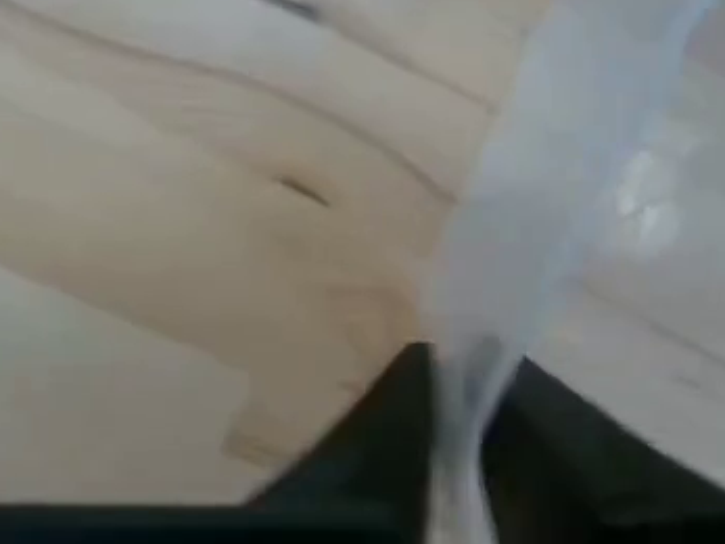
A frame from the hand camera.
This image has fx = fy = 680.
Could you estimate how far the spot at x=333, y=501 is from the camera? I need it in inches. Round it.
I'd say 2 inches.
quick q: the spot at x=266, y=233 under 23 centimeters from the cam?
Yes
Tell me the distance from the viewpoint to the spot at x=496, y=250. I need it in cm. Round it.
The spot at x=496, y=250 sits about 16 centimeters away.
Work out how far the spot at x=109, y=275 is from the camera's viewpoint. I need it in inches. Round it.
Close to 6 inches.
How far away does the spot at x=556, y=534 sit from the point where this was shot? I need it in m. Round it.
I'd estimate 0.07 meters.
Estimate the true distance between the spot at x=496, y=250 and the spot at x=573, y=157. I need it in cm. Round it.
I get 3 centimeters.
